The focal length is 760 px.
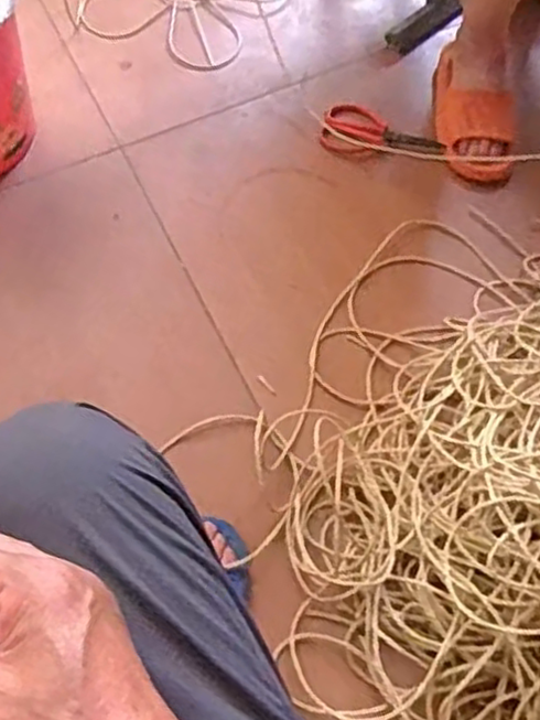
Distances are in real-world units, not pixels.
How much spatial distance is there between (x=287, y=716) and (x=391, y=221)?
75.2 centimetres

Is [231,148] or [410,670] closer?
[410,670]

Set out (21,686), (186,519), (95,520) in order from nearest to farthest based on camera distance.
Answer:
(21,686)
(95,520)
(186,519)

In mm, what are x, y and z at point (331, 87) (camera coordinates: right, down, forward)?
(88, -402, 1125)

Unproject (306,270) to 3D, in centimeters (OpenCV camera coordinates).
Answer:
(4.7, -11.9, 101.0)

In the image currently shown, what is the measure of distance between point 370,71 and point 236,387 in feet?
1.76

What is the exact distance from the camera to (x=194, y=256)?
40.00 inches

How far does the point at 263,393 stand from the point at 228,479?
12.0 centimetres

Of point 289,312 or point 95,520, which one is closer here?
point 95,520

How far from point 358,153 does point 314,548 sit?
0.55 metres

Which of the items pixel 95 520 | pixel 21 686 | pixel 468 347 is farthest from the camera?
pixel 468 347

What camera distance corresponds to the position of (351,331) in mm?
978

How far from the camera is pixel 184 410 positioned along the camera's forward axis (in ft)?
3.07

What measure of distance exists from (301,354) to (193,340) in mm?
139

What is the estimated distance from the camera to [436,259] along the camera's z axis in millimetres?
1028

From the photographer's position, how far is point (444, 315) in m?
1.00

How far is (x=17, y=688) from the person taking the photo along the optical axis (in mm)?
277

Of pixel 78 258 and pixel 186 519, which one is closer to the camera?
pixel 186 519

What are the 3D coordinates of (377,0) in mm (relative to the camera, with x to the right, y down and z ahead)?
(166, -563, 1198)

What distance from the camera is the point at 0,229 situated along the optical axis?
98.6 cm

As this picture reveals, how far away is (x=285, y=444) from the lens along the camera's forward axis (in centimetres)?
89.7

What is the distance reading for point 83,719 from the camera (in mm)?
277

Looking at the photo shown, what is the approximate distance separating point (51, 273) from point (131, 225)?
12.9cm
